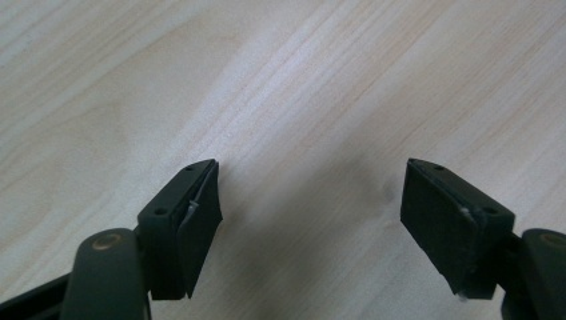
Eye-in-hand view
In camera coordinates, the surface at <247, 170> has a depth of 112 mm.
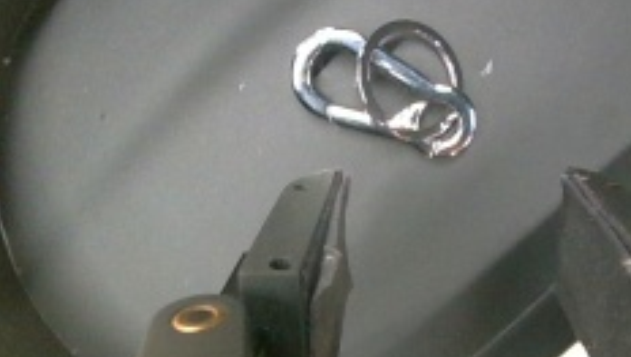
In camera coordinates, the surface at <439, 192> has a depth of 154 mm.
